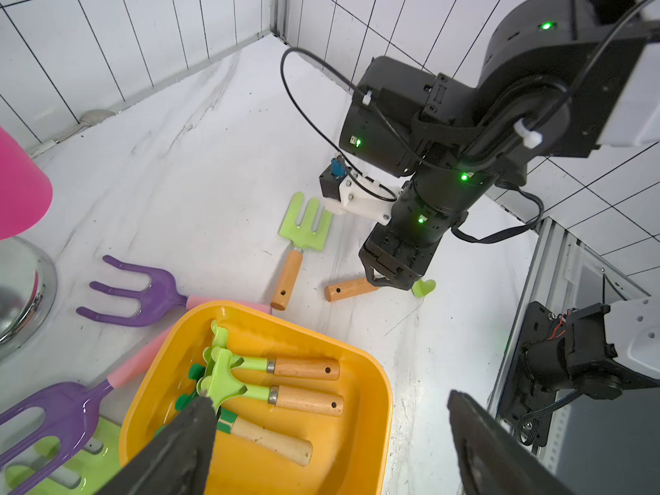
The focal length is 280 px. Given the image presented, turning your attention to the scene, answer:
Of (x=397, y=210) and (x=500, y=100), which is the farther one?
(x=397, y=210)

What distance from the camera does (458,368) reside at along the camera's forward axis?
40.7 cm

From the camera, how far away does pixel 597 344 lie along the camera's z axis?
0.320m

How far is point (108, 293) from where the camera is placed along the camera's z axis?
1.067 ft

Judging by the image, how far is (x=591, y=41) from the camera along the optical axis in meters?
0.132

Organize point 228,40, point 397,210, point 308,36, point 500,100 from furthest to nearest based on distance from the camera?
point 308,36 → point 228,40 → point 397,210 → point 500,100

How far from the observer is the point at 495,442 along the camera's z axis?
7.0 cm

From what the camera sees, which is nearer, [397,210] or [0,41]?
[397,210]

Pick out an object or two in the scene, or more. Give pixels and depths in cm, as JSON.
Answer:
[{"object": "storage box", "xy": [364, 433], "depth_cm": 32.2}]

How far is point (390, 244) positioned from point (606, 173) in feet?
1.503

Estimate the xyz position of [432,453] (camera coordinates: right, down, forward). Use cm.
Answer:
(12.9, 24.3, 35.2)

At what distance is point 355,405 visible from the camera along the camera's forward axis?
0.346 m

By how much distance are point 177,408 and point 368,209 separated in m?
0.279

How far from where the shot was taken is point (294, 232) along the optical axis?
0.417 m

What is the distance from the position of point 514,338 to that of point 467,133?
0.395 m

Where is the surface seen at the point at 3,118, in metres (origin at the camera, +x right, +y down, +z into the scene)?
(-0.420, -0.156, 0.347)

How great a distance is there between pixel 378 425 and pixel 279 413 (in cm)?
11.3

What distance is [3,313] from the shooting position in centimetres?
27.8
